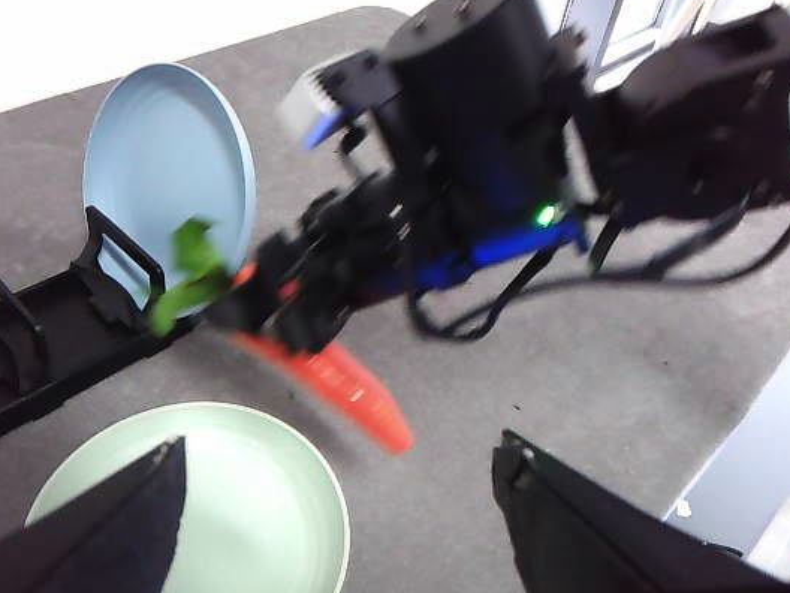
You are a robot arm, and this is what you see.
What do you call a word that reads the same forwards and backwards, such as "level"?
A palindrome

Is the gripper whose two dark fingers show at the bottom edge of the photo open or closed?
It is open.

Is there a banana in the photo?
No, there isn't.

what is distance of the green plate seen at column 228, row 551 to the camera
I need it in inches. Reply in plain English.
Depth: 17.2 inches.

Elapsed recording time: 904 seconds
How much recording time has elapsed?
The elapsed recording time is 904 seconds.

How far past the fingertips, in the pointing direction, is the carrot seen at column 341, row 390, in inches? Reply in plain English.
12.1 inches more.

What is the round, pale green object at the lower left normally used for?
It is a plate, normally used for serving or holding food.

